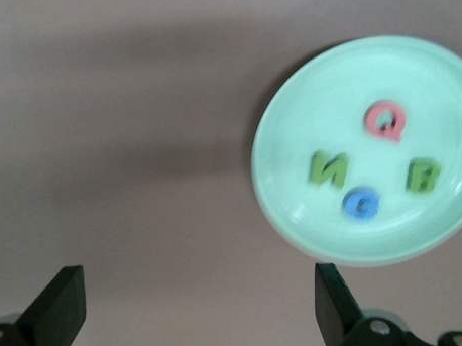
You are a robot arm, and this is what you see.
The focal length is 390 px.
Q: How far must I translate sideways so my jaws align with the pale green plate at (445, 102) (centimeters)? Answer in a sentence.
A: The lateral move that lines the hand up with the pale green plate at (445, 102) is 19.7 centimeters right.
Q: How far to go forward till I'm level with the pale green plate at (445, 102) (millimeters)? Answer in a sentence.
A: Ignoring sideways offset, the pale green plate at (445, 102) is ahead of the fingertips along the approach axis by 168 millimeters.
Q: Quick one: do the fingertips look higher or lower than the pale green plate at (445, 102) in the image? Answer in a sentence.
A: In the image, the fingertips appear lower than the pale green plate at (445, 102).
